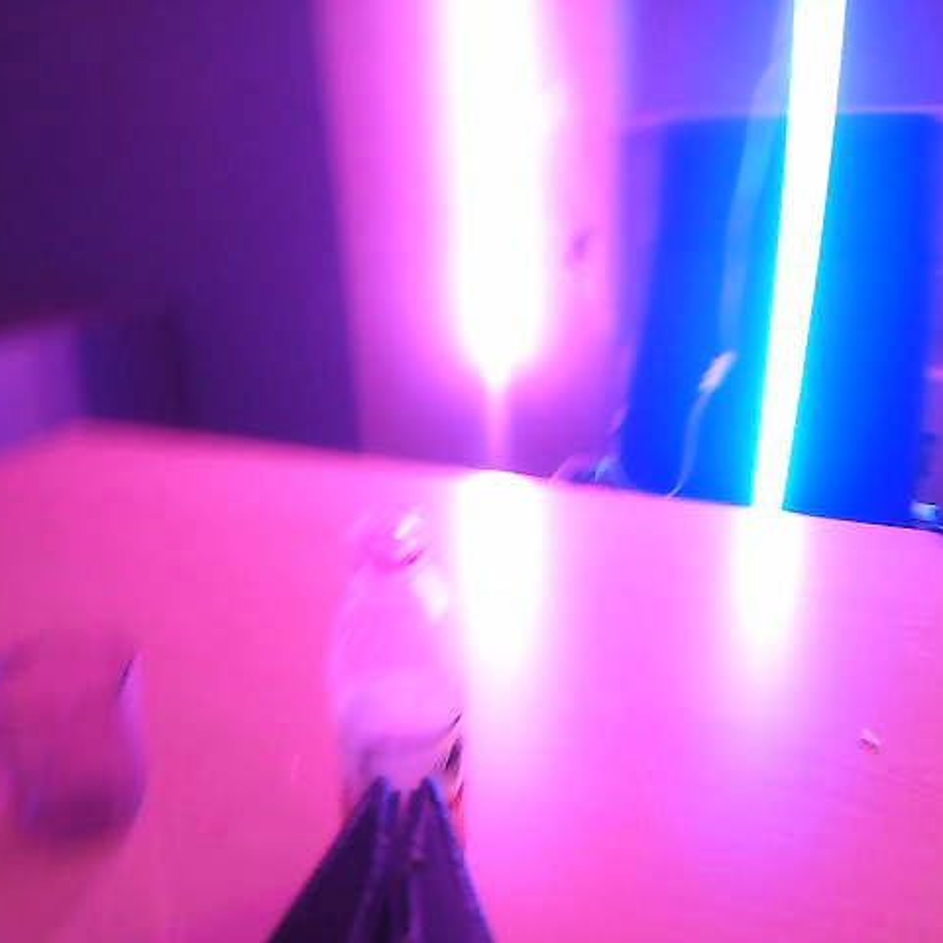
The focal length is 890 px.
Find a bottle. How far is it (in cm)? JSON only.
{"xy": [393, 659], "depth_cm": 40.6}
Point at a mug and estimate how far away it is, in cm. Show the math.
Position in the image: (57, 727)
Opposite edges: (49, 637), (61, 837)
Apparent size = sqrt((61 - 49)^2 + (837 - 637)^2) = 200 px
True size ≈ 11.3 cm
Distance from the camera = focal length * true size / apparent size = 890 * 11.3 / 200 = 50.3 cm
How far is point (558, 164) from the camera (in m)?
1.605
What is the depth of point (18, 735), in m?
0.469
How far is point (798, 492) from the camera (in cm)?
139.8
